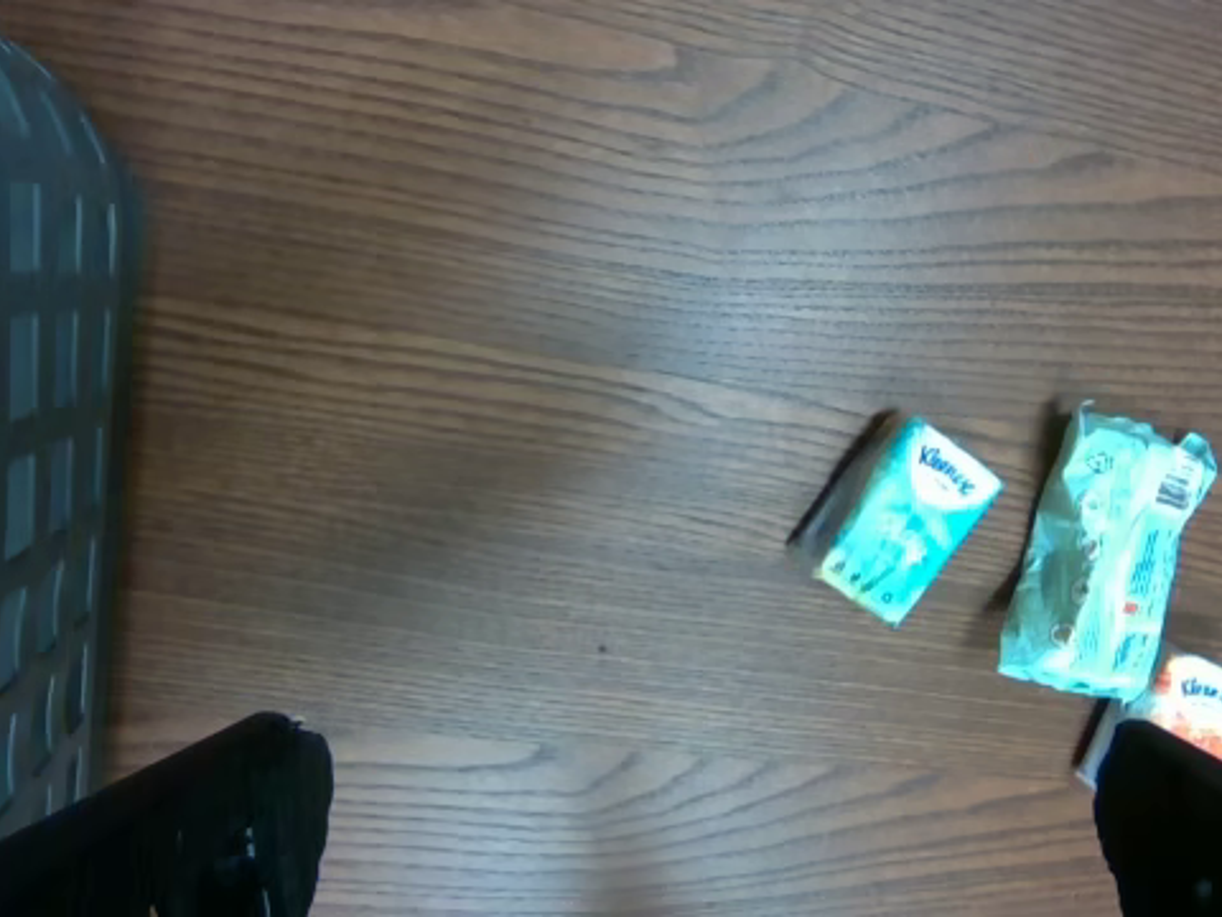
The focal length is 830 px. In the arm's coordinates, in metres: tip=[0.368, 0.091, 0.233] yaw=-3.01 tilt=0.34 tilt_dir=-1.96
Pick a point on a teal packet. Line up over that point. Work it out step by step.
Teal packet: pixel (1123, 492)
Spot straight below the gripper: (601, 445)
Error right in the image ≈ 0.214 m
Error up in the image ≈ -0.020 m
Image right, in the arm's axes = (cos(yaw), sin(yaw)) = (cos(-3.01), sin(-3.01)) = (-0.991, -0.131)
Image up, in the arm's axes = (-sin(yaw), cos(yaw)) = (0.131, -0.991)
Move = error right × image right + error up × image up = 0.214 × (-0.991, -0.131) + (-0.020) × (0.131, -0.991) = (-0.215, -0.008) m
New position = tip + move = (0.368, 0.091) + (-0.215, -0.008) = (0.153, 0.083) m
Distance to move = √((-0.215)² + (-0.008)²) = 0.215 m
Lined up to begin with (within 0.02 m)? 0.215 ≥ 0.02, so no
